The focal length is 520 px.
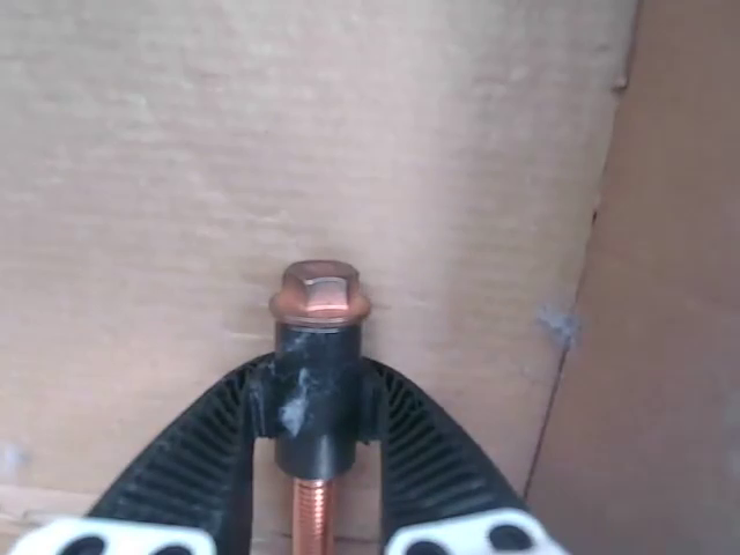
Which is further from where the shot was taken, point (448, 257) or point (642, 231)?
point (448, 257)

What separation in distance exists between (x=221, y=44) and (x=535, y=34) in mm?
65

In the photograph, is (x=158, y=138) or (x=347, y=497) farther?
(x=347, y=497)

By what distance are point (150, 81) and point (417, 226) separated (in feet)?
0.216

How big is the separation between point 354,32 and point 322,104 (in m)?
0.016

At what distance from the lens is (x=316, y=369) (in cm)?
10.7

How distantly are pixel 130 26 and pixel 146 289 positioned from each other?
5.8 cm

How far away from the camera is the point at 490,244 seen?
11.8cm

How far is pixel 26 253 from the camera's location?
0.409 ft

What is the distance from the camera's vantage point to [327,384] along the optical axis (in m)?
0.108

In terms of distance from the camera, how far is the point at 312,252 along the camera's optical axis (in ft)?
0.397

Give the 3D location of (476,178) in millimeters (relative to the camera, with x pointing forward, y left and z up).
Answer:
(115, -25, 19)

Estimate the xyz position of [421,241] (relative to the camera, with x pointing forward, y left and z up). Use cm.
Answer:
(11.9, -1.3, 0.6)

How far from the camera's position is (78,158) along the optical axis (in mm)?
119

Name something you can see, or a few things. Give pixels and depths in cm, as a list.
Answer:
- held bolt (320, 293): 10.5 cm
- held sleeve (313, 387): 10.7 cm
- box (175, 139): 11.7 cm

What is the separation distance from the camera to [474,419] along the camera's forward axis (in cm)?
12.9

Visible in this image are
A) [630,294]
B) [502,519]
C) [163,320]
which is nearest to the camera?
[502,519]

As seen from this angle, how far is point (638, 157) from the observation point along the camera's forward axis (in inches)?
4.00
